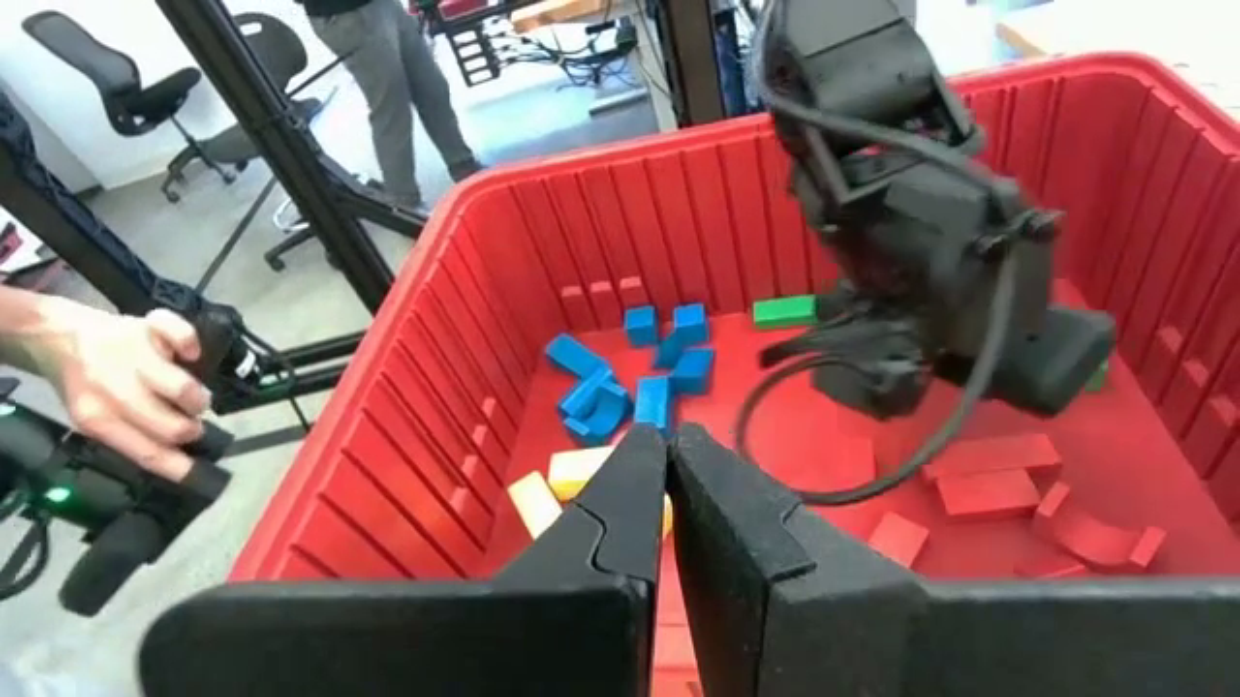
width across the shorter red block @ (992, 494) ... 2.9 cm.
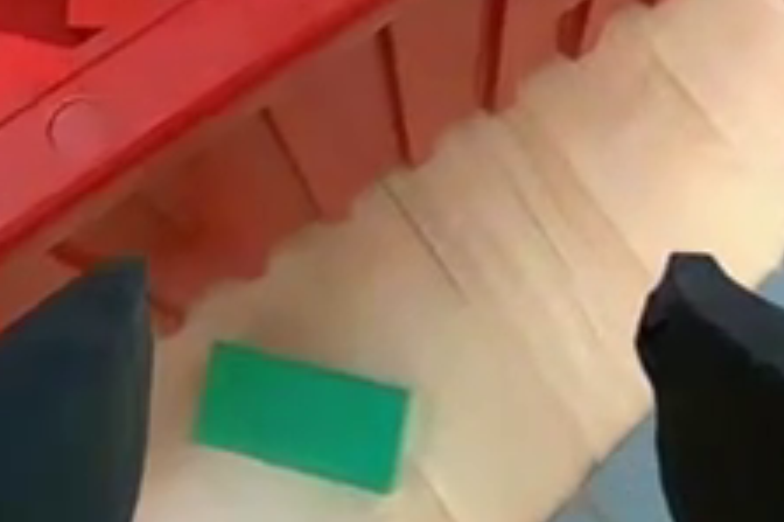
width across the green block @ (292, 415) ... 3.1 cm.
